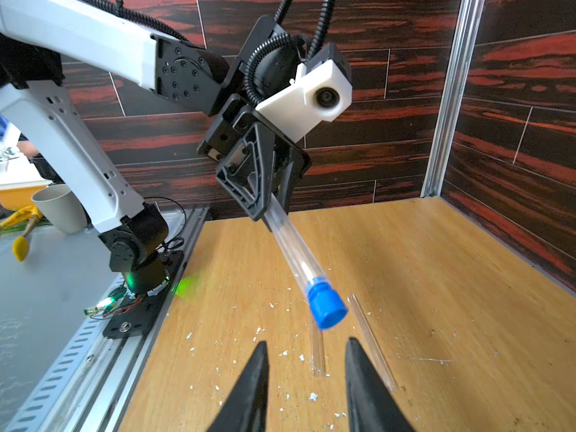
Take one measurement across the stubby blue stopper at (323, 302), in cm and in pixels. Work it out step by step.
True size ~ 1.5 cm
Edges: (311, 309), (338, 295)
Size in the image = sqrt((338 - 311)**2 + (309 - 295)**2) = 30 px
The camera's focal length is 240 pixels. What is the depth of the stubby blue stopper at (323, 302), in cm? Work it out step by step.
Distance = focal length * true size / size in the image = 240 * 1.5 / 30 = 12.0 cm
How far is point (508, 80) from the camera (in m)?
0.52
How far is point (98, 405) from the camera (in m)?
0.31
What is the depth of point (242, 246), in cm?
59.1
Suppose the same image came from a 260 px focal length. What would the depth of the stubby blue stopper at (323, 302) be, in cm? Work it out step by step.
Distance = focal length * true size / size in the image = 260 * 1.5 / 30 = 13.0 cm
